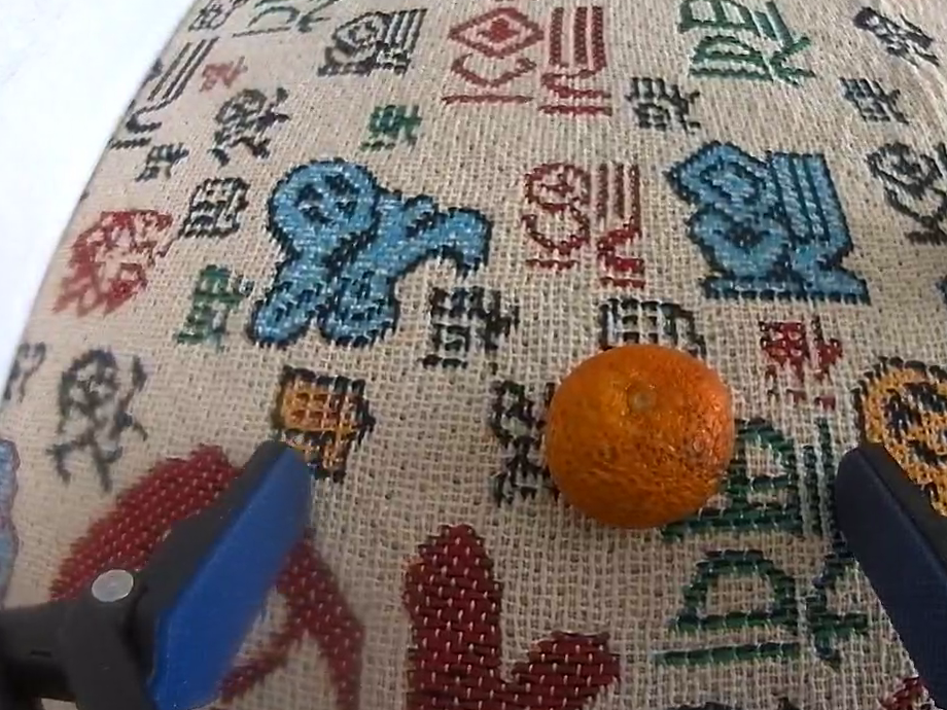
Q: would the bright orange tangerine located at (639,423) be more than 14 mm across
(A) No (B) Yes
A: (B) Yes
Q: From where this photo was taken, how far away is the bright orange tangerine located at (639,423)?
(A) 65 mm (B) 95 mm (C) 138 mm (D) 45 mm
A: (B) 95 mm
